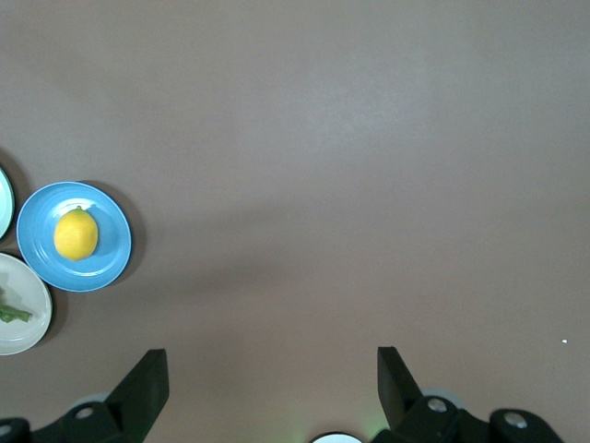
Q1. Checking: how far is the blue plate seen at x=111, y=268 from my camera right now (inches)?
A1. 25.8

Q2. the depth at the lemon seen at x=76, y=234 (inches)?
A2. 23.4

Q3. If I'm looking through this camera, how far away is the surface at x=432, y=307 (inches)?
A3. 26.8

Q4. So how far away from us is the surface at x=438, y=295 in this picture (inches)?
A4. 26.7

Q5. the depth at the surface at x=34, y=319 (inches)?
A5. 26.5

